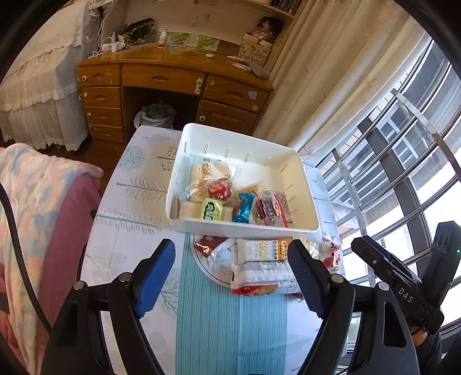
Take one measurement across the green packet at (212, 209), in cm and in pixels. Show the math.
Real size ~ 4.0 cm
Edge pixels: (202, 208), (222, 211)
Apparent size = sqrt((222 - 202)**2 + (211 - 208)**2) = 20 px
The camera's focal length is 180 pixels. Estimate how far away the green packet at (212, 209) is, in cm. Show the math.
Distance from the camera = focal length * real size / apparent size = 180 * 4.0 / 20 = 36.0 cm
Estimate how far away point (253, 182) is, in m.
0.474
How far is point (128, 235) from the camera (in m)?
0.305
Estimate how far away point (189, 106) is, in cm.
124.0
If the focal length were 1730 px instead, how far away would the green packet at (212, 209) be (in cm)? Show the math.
Distance from the camera = focal length * real size / apparent size = 1730 * 4.0 / 20 = 346.0 cm
